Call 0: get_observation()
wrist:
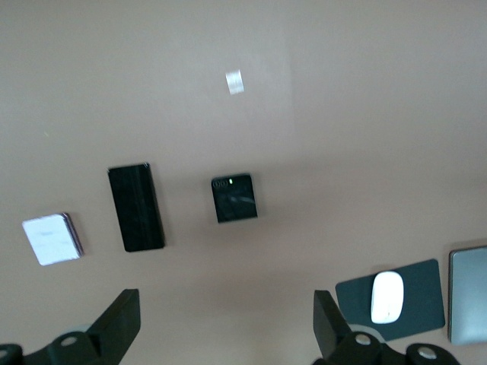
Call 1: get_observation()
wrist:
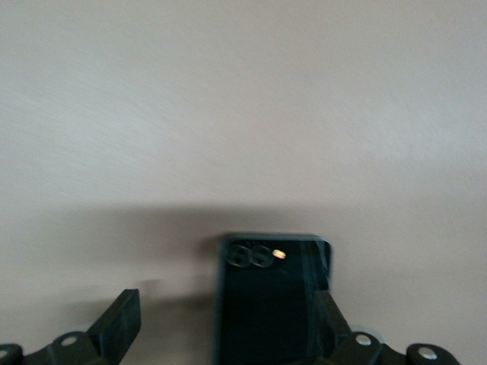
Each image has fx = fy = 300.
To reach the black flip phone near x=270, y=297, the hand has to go right.
